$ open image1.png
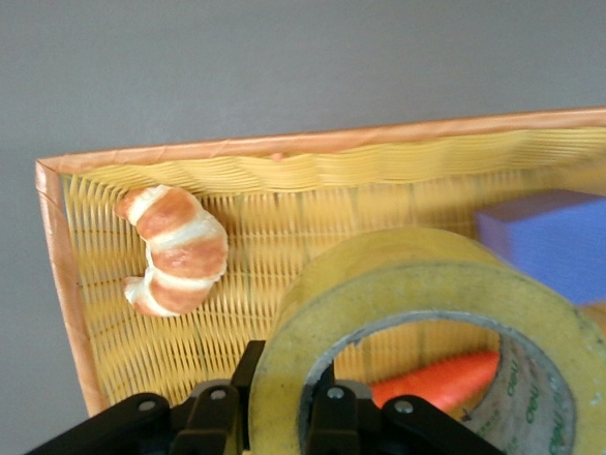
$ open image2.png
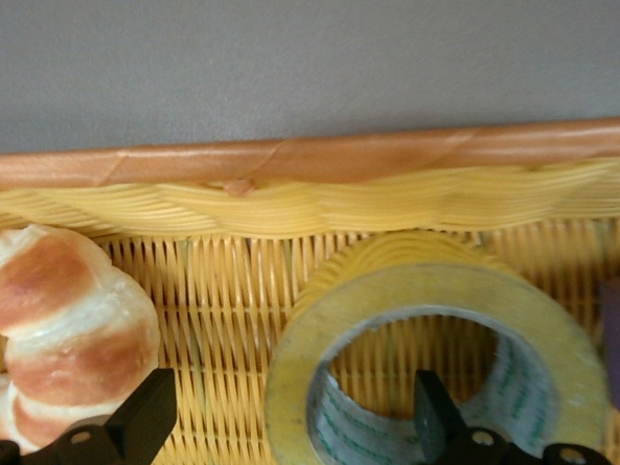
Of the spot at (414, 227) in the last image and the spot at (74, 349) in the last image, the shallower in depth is the spot at (74, 349) in the last image.
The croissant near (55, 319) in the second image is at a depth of 14.4 centimetres.
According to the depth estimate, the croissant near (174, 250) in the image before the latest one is 27.3 centimetres from the camera.
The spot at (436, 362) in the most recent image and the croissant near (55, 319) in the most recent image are 15.5 centimetres apart.
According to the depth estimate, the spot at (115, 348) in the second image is 14.9 centimetres from the camera.
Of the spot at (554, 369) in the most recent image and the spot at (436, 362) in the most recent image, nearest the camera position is the spot at (554, 369) in the most recent image.
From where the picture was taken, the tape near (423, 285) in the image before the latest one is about 11.4 centimetres away.
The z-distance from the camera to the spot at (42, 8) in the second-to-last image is 30.9 centimetres.
